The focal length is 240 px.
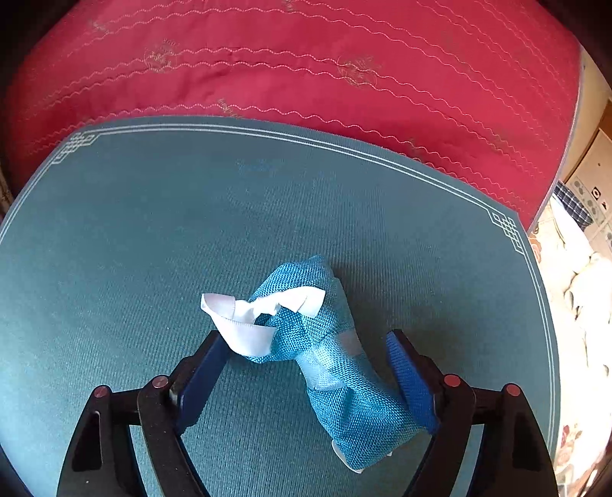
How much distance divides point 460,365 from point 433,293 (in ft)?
0.206

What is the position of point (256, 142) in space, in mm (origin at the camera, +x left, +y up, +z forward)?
(53, 130, 214)

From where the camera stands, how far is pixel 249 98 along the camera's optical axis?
29.0cm

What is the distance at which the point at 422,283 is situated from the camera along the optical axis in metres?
0.171

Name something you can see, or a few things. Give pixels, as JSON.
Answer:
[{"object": "red quilted bedspread", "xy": [306, 57]}]

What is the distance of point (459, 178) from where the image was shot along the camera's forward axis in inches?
15.15

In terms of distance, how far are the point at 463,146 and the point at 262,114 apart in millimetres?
368

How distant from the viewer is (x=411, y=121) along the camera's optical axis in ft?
1.018

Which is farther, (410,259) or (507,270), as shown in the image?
(507,270)

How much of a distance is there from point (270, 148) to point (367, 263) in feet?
0.489

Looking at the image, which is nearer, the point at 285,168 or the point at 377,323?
the point at 377,323

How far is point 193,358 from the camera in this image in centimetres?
8.5

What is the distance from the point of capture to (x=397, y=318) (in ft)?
0.498

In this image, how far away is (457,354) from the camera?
0.147 meters

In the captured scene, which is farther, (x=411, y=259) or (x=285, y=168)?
(x=285, y=168)

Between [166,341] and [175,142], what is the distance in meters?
0.203

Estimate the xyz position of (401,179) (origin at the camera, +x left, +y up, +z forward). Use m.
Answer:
(-0.104, 0.099, 0.233)

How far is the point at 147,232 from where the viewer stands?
0.469ft
